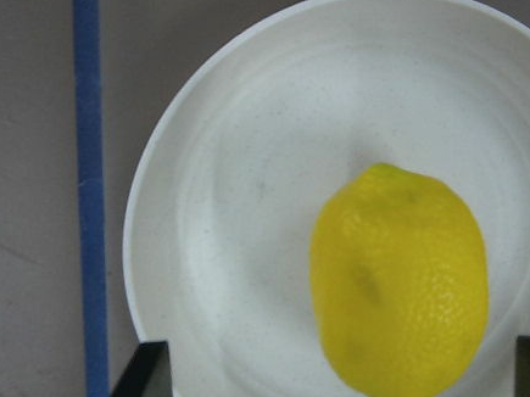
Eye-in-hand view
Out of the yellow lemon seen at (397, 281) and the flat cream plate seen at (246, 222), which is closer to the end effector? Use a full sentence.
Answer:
Between the yellow lemon seen at (397, 281) and the flat cream plate seen at (246, 222), the end effector is closest to the yellow lemon.
